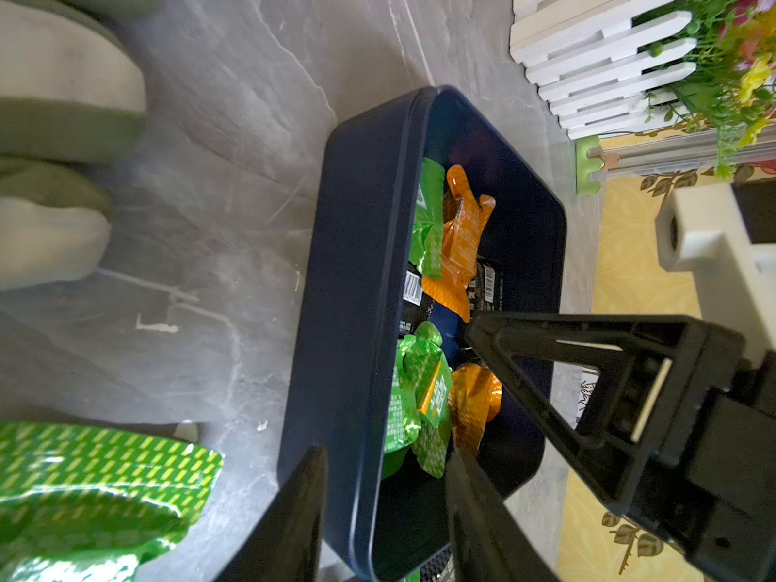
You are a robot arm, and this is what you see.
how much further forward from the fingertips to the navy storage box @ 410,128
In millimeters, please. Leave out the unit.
74
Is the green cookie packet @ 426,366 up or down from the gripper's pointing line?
down
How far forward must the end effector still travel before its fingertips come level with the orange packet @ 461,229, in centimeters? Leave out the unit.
14.7
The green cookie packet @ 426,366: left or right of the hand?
right
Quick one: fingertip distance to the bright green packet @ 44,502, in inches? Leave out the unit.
3.8
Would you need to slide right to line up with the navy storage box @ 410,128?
yes
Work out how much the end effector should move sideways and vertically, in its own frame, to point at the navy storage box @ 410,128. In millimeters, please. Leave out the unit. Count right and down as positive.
[11, -81]
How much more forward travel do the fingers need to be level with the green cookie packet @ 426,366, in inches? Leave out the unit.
3.5
